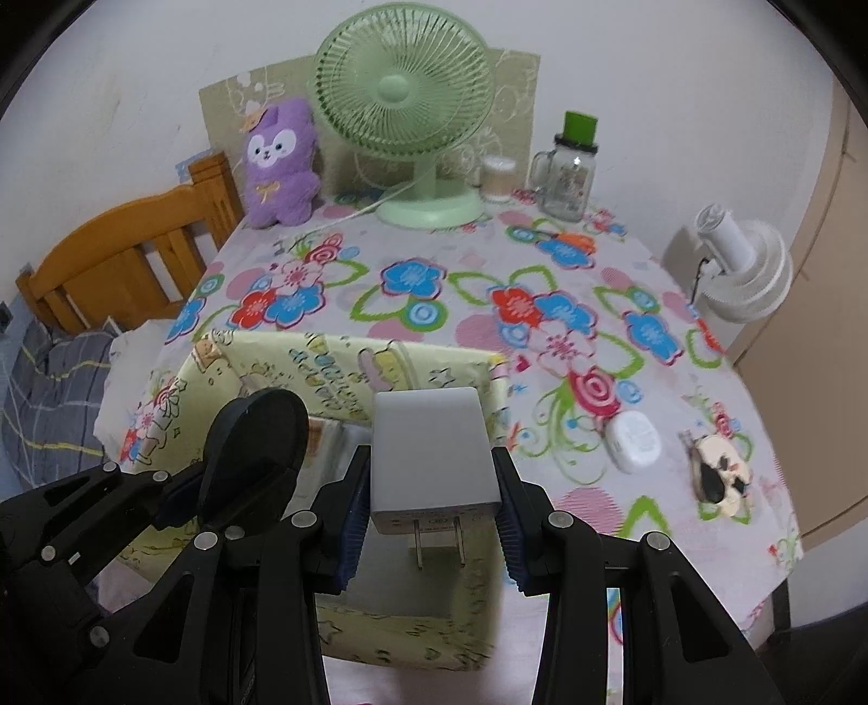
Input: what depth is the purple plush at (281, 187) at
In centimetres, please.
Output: 42.4
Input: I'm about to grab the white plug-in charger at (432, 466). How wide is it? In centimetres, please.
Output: 3.8
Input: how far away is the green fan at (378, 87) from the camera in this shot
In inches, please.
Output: 10.1
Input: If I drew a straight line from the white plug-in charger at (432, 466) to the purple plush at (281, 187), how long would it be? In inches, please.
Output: 20.0
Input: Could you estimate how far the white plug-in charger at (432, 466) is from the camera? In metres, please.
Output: 0.099
